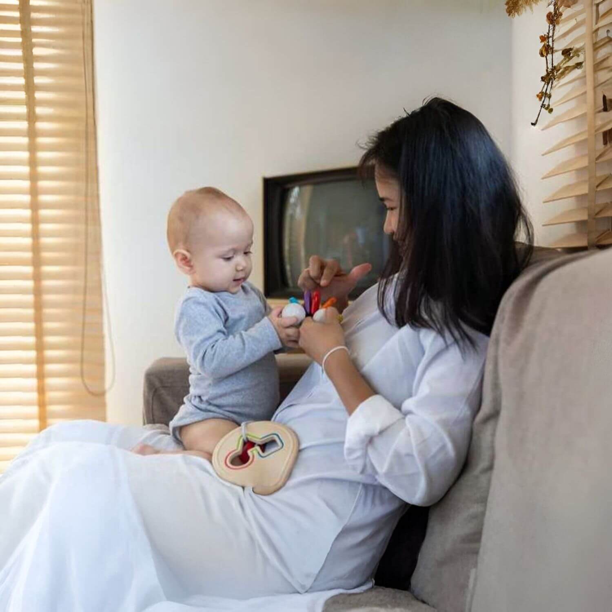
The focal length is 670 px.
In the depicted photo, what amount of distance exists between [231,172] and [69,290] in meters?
0.99

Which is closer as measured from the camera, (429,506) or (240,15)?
(429,506)

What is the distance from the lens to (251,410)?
50.6 inches

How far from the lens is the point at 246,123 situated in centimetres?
332

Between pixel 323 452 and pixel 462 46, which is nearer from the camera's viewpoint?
pixel 323 452

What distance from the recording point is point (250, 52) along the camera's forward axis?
330cm

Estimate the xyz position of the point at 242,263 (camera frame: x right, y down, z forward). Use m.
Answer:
(-0.12, -0.08, 1.31)

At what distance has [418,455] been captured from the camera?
35.3 inches

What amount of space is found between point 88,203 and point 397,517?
2.30 m

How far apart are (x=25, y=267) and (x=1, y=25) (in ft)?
3.32

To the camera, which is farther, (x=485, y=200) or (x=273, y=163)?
(x=273, y=163)

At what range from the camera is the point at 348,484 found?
39.4 inches

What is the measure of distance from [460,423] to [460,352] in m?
0.10

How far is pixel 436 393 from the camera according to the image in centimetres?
92

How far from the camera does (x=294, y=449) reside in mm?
1026

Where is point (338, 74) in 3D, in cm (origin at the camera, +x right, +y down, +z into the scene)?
(16, -114, 329)

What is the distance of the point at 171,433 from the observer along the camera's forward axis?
1.31 m

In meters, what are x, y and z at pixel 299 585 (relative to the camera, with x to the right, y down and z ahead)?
(-0.01, 0.40, 0.95)

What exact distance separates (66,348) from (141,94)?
4.30ft

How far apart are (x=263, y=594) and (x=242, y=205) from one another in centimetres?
255

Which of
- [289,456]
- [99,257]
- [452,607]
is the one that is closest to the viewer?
[452,607]

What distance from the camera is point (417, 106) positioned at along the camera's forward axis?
10.4 feet

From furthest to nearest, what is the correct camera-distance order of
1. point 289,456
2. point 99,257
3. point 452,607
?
point 99,257 → point 289,456 → point 452,607
